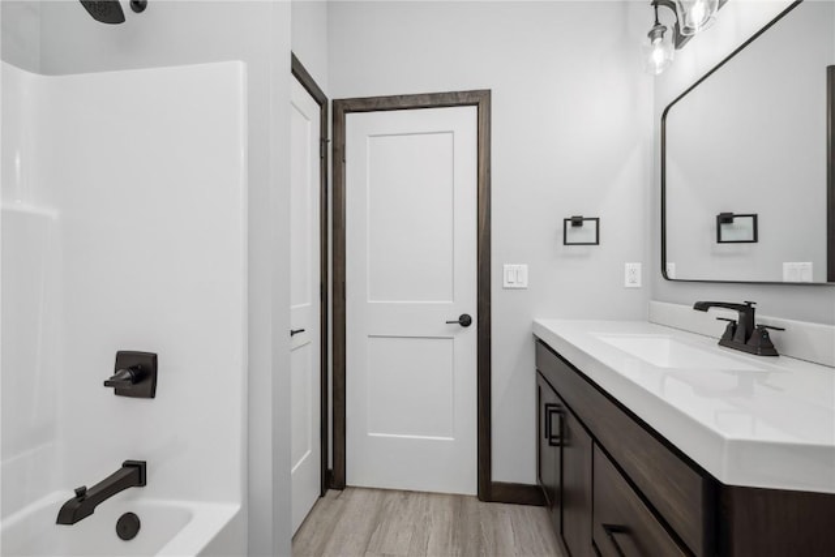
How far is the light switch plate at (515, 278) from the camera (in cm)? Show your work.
Edge pixels: (502, 276), (528, 276)
Physical size: about 13.2 cm
Size in pixels = 528 - 502 = 26 px
Focal length: about 390 px
Depth = focal length * physical size / size in pixels = 390 * 13.2 / 26 = 198.0 cm
